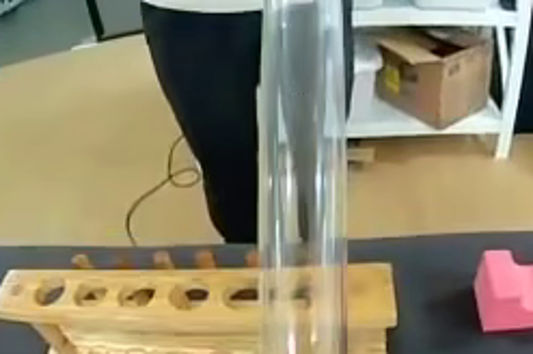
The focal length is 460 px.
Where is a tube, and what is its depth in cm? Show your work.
Position in the image: (301, 22)
Edge pixels: (264, 316), (344, 315)
Span in the image = sqrt((344 - 264)^2 + (316 - 315)^2) = 80 px
True span: about 1.9 cm
Distance from the camera = focal length * true span / span in the image = 460 * 1.9 / 80 = 10.9 cm
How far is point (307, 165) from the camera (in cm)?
11.3
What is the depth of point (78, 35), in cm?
304.2
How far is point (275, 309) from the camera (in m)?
0.11
